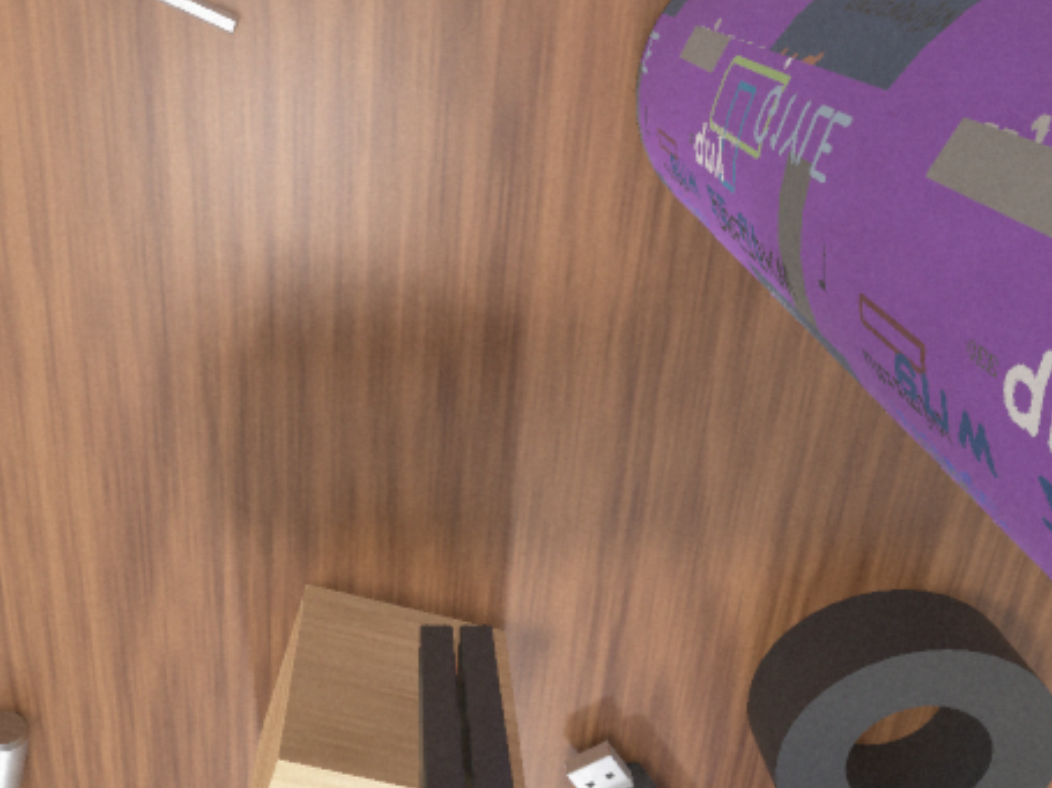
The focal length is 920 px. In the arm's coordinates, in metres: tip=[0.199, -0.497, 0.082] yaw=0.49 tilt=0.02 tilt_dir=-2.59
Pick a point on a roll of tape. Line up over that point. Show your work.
Roll of tape: at (923, 768)
Where the gripper would land: (444, 488)
Error right in the picture ~ 0.115 m
Error up in the picture ~ -0.069 m
Picture right, in the arm's axes = (cos(yaw), sin(yaw)) = (cos(0.49), sin(0.49)) = (0.882, 0.471)
Picture up, in the arm's axes = (-sin(yaw), cos(yaw)) = (-0.471, 0.882)
Move = error right * picture right + error up * picture up = 0.115 * (0.882, 0.471) + (-0.069) * (-0.471, 0.882) = (0.134, -0.007) m
Target = tip + move = (0.199, -0.497) + (0.134, -0.007) = (0.333, -0.504) m
Distance to move = sqrt(0.134**2 + (-0.007)**2) = 0.134 m
Already lined up (within 0.02 m)? 0.134 >= 0.02, so no
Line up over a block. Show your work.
Block: at (352, 726)
Where the gripper would land: (444, 488)
Error right in the picture ~ -0.018 m
Error up in the picture ~ -0.030 m
Picture right, in the arm's axes = (cos(yaw), sin(yaw)) = (cos(0.49), sin(0.49)) = (0.882, 0.471)
Picture up, in the arm's axes = (-sin(yaw), cos(yaw)) = (-0.471, 0.882)
Move = error right * picture right + error up * picture up = -0.018 * (0.882, 0.471) + (-0.030) * (-0.471, 0.882) = (-0.002, -0.035) m
Target = tip + move = (0.199, -0.497) + (-0.002, -0.035) = (0.197, -0.532) m
Distance to move = sqrt((-0.002)**2 + (-0.035)**2) = 0.035 m
Already lined up (within 0.02 m)? 0.035 >= 0.02, so no
